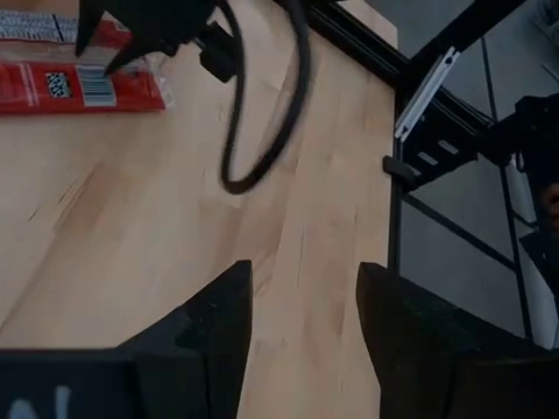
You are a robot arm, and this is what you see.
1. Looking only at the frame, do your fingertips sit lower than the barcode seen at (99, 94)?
yes
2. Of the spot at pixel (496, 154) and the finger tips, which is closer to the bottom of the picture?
the finger tips
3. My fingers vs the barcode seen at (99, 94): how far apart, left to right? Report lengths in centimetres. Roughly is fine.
left 17 centimetres
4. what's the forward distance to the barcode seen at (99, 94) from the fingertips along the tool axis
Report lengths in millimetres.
253 millimetres
